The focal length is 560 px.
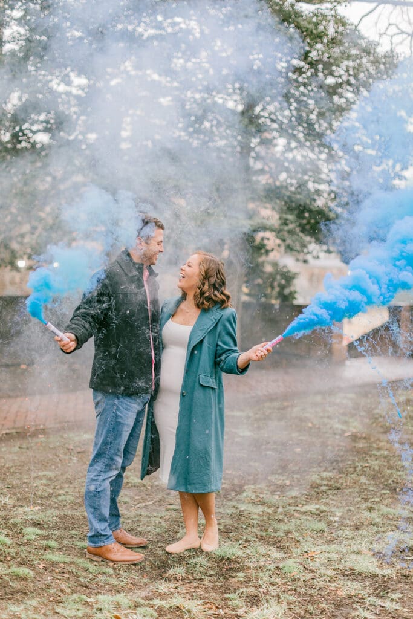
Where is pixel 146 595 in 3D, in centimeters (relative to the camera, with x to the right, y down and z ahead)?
(-26, 125, 243)

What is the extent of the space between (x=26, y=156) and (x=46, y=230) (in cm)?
75

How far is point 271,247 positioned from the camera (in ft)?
26.4

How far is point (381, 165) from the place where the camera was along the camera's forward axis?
5.39m

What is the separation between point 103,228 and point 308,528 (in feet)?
7.59

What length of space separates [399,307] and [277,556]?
3.11 meters

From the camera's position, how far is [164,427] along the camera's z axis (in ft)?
9.73

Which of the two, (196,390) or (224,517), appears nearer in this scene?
(196,390)

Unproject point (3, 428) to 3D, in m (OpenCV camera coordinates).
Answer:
(-1.97, 1.16, 5.41)

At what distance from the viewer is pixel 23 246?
567 centimetres

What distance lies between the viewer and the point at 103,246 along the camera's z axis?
4203mm

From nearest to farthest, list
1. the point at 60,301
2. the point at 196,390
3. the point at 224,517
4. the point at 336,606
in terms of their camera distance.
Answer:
the point at 336,606 → the point at 196,390 → the point at 224,517 → the point at 60,301

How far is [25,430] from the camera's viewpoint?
544 cm

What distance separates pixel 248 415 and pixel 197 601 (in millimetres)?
4298

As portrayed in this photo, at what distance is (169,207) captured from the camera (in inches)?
242

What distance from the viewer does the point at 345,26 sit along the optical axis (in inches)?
219

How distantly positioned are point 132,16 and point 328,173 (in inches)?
117

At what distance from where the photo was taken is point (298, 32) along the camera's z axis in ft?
18.1

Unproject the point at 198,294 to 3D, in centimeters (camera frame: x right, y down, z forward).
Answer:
(-4, -8, 294)

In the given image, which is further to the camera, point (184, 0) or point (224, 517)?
point (184, 0)

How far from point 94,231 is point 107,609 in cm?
262

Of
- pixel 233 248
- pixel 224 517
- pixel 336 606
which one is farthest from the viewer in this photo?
pixel 233 248
